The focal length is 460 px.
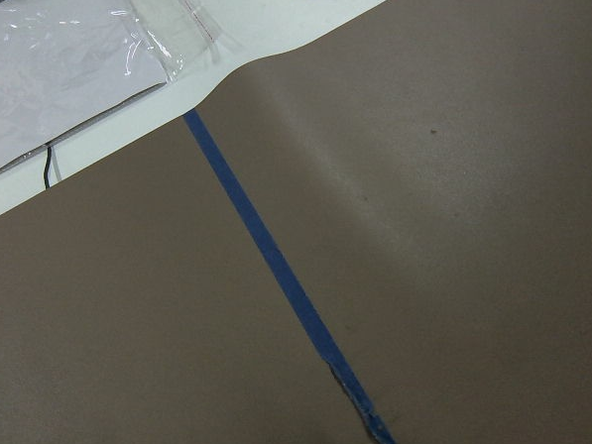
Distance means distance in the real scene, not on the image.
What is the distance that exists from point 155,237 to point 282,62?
0.153 m

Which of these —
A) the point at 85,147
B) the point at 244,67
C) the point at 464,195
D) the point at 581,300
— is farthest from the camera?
the point at 85,147

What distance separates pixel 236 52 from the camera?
19.92 inches

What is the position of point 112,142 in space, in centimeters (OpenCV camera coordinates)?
(-19.0, -8.3, 47.6)

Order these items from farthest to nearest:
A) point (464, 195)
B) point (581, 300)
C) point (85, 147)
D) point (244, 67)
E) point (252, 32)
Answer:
point (252, 32) → point (85, 147) → point (244, 67) → point (464, 195) → point (581, 300)

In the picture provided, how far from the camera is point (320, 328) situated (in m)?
0.238

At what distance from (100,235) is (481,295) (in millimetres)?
229

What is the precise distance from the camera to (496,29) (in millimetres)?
311

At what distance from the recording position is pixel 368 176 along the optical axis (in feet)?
0.906

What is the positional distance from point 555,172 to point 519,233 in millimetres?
43

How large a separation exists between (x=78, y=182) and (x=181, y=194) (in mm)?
81

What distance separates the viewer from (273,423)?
0.726 feet

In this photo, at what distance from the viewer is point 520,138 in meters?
0.269

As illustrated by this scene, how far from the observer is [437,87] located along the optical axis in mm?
298

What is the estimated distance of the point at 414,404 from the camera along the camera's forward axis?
0.213 m

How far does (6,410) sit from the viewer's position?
25.2cm

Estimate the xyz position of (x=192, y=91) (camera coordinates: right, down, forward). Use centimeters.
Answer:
(-10.9, -13.8, 48.9)

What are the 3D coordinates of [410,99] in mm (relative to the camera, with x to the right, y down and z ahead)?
(73, -78, 298)

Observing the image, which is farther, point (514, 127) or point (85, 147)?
point (85, 147)

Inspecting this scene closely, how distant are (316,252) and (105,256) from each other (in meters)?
0.134

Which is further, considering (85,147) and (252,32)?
(252,32)

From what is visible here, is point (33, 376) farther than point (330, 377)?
Yes

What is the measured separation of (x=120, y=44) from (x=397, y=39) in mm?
362
